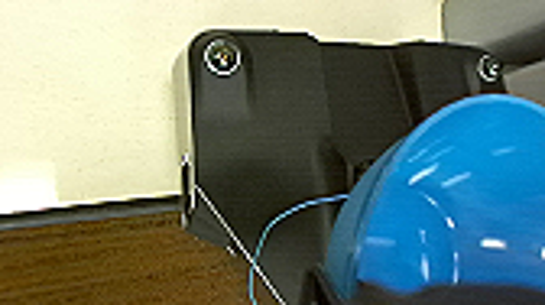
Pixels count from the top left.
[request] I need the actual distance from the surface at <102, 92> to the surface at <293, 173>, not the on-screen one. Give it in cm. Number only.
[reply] 52.8
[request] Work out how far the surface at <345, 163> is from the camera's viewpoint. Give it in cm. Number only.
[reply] 43.5
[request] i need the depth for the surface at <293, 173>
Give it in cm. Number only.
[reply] 44.4
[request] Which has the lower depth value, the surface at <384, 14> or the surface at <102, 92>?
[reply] surface at <102, 92>
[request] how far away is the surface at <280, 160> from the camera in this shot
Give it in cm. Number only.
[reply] 44.6
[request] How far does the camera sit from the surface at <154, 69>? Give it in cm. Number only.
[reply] 71.7
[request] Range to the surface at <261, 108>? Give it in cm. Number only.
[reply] 45.8
